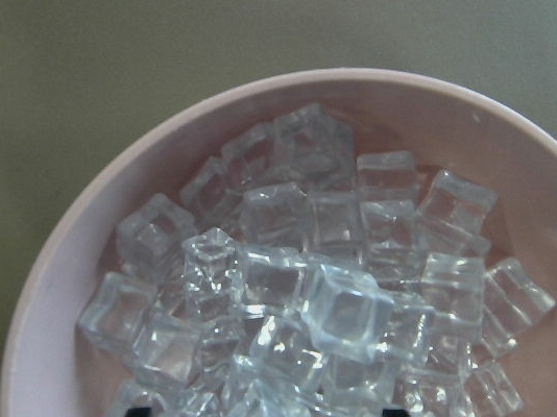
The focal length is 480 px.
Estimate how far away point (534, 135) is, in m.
0.142
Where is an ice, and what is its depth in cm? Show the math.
Pixel: (111, 322)
Endpoints: (96, 346), (137, 279)
Span in pixels = sqrt((137 - 96)^2 + (346 - 279)^2) = 79 px
True span: about 2.9 cm
Depth = focal length * true span / span in pixels = 480 * 2.9 / 79 = 17.6 cm
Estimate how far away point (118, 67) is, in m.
0.231
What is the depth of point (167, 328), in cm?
18.5
